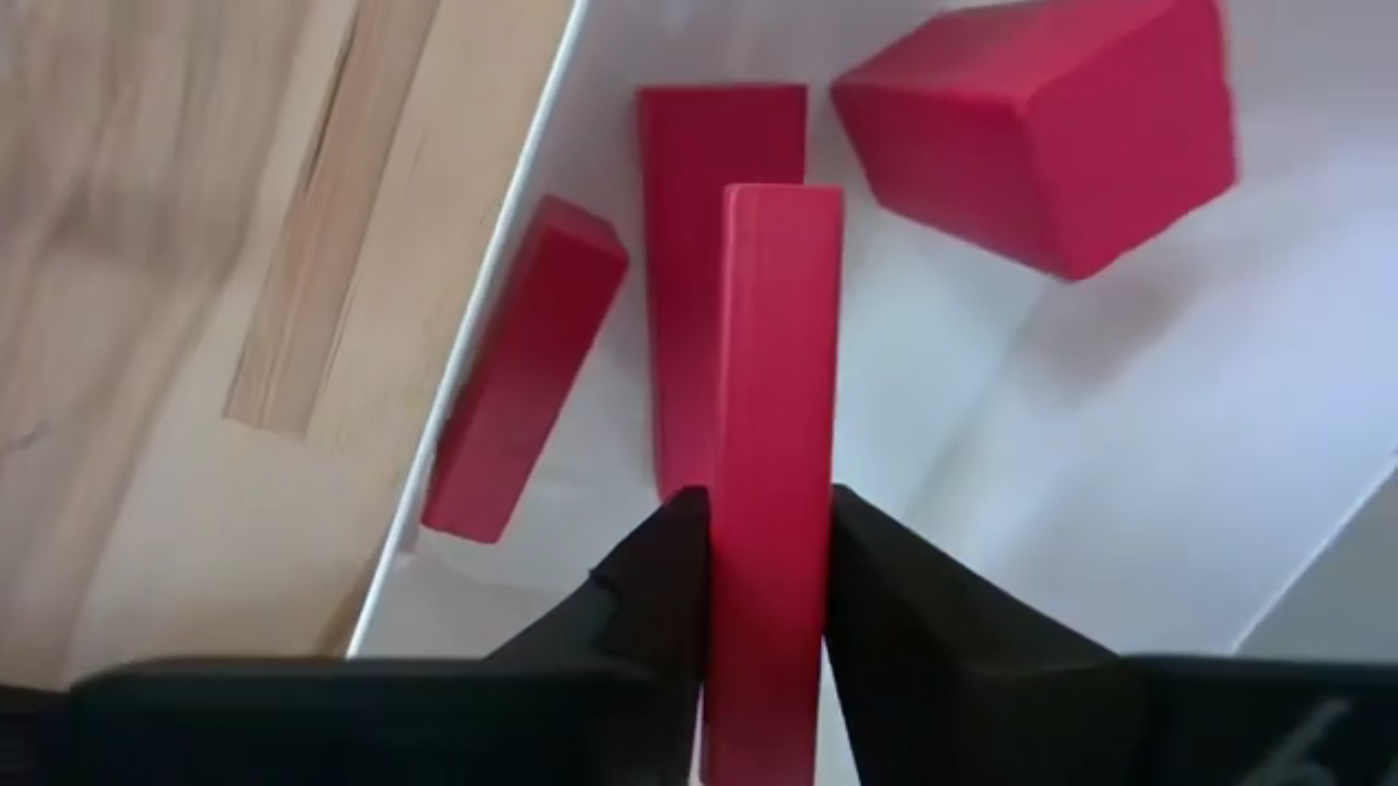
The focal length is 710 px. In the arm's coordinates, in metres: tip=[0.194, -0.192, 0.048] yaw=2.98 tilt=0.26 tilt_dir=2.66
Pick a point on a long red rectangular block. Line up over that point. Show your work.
Long red rectangular block: at (776, 415)
Where the gripper would land: (694, 395)
Error right in the image: about -0.007 m (as if seen from straight overhead; perspective puts the point's pixel right of the landing spot)
Error up in the image: about 0.028 m (as if seen from straight overhead; perspective puts the point's pixel below the landing spot)
Image right, in the arm's axes = (cos(yaw), sin(yaw)) = (cos(2.98), sin(2.98)) = (-0.987, 0.161)
Image up, in the arm's axes = (-sin(yaw), cos(yaw)) = (-0.161, -0.987)
Move = error right * image right + error up * image up = -0.007 * (-0.987, 0.161) + 0.028 * (-0.161, -0.987) = (0.002, -0.029) m
Target = tip + move = (0.194, -0.192) + (0.002, -0.029) = (0.196, -0.221) m
Length of the move = sqrt(0.002^2 + (-0.029)^2) = 0.029 m
Lined up already (within 0.02 m)? 0.029 >= 0.02, so no
